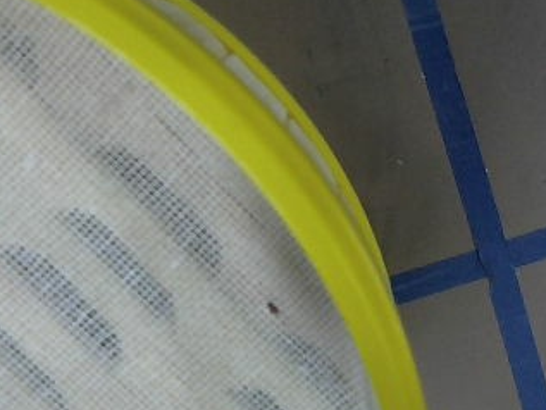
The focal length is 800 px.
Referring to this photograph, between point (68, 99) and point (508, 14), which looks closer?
point (68, 99)

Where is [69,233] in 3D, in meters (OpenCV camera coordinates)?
(-0.039, 0.005, 0.160)

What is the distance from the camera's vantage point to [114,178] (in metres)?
0.155

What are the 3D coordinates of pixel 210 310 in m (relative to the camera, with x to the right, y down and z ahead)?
(-0.012, 0.021, 0.161)

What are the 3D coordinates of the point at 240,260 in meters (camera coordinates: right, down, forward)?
(-0.006, 0.011, 0.155)

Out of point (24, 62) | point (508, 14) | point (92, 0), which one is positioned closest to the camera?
point (92, 0)

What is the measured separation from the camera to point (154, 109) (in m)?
0.147

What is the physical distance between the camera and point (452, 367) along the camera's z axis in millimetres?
259

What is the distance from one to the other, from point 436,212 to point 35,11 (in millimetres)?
145

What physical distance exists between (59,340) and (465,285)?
135 millimetres

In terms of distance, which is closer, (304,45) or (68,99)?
(68,99)

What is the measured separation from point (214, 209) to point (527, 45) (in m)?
0.130

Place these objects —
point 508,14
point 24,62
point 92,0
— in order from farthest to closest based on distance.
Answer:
point 508,14
point 24,62
point 92,0

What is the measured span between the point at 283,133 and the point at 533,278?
0.517 feet

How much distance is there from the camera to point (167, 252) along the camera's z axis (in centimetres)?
15.9

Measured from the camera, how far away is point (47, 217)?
16.0 cm

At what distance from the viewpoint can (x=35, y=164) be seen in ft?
0.512

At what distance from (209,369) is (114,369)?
0.064 feet

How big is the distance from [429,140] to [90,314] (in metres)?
0.122

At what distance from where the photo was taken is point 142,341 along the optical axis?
166 millimetres

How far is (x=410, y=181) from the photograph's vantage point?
24.6 cm

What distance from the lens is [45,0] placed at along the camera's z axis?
116 mm

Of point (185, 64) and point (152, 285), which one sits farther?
point (152, 285)
